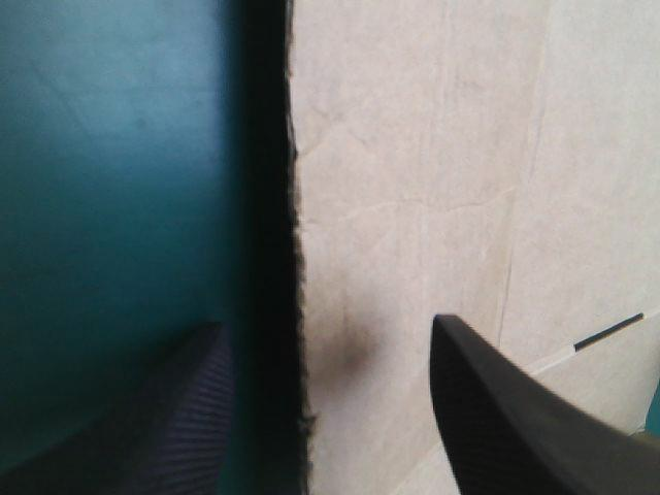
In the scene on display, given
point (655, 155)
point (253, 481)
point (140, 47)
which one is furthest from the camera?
point (655, 155)

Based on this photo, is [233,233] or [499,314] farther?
[499,314]

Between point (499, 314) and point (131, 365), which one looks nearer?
point (131, 365)

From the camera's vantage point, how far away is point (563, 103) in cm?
17.7

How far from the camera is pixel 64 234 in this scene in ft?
0.325

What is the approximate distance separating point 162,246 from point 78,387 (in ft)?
0.113

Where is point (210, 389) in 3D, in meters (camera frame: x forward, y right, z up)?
(0.099, -0.022, -0.032)

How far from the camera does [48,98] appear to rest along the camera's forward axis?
91 mm

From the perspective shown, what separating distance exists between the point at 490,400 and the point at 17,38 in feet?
0.321

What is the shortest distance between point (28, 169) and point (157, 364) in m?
0.051

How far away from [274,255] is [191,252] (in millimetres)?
22

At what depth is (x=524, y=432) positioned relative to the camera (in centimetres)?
7.1

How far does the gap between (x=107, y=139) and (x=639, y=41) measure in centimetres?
19.0

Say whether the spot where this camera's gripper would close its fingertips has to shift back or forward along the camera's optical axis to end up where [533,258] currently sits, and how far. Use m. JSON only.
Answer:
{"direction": "forward", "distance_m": 0.077}

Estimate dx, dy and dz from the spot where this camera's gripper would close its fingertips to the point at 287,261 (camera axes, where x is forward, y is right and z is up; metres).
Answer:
(0.010, -0.012, 0.021)

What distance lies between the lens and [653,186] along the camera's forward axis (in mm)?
232

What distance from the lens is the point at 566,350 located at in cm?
23.7

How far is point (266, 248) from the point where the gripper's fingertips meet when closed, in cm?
3.0

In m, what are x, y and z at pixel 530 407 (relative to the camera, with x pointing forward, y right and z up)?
(0.078, 0.031, -0.028)

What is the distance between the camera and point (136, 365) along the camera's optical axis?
0.115 meters

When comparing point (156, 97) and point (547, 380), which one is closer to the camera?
point (156, 97)

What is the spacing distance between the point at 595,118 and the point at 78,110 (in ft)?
0.573

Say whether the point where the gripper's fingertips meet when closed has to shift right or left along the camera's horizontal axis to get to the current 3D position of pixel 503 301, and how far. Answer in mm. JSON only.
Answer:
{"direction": "right", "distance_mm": 66}

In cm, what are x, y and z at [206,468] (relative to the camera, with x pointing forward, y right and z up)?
(9.7, -2.2, -4.6)

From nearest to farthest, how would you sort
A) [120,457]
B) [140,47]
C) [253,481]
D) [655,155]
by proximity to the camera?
[120,457] < [140,47] < [253,481] < [655,155]

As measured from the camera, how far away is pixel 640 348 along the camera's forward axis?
28.4 cm

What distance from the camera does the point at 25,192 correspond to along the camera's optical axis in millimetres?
93
